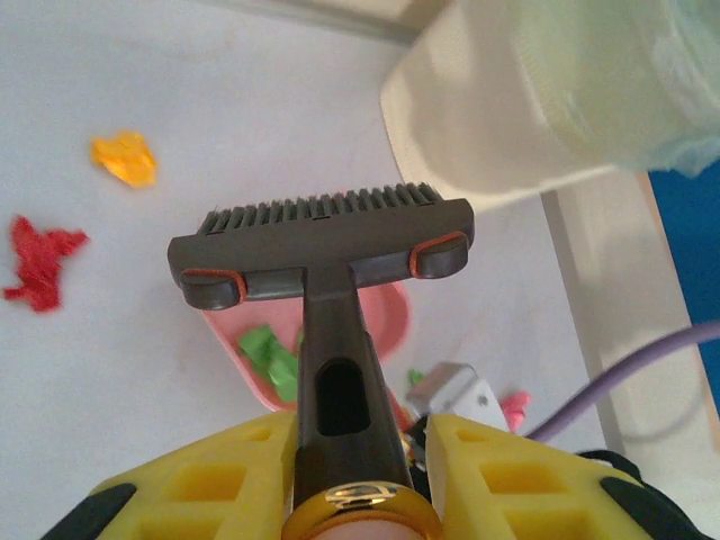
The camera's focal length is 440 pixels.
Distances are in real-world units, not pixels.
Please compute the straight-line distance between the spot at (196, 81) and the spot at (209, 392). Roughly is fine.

288 millimeters

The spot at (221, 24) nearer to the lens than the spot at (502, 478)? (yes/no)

no

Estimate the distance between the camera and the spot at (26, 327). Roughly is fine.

311 millimeters

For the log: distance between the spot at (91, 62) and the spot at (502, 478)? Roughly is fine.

445 millimeters

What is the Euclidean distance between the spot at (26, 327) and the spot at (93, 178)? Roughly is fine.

125 millimeters

